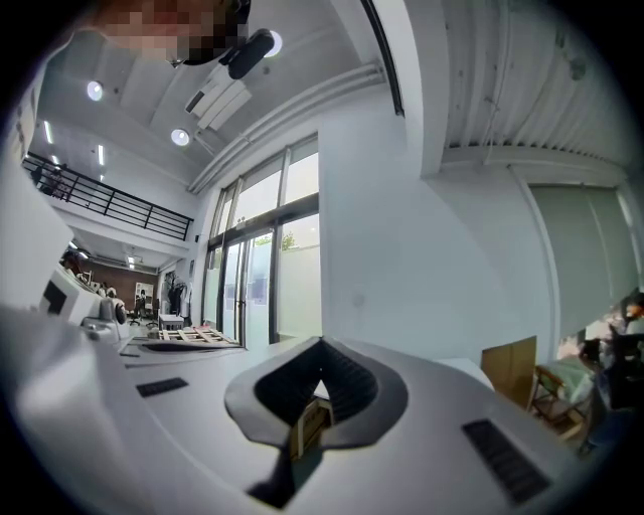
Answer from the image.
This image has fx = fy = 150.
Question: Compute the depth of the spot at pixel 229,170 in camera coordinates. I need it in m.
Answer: 3.42 m

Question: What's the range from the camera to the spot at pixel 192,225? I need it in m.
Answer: 3.90 m

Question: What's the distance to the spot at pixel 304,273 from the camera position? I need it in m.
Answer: 2.04 m

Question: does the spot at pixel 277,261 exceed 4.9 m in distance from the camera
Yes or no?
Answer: no

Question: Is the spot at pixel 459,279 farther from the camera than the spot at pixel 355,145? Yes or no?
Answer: no

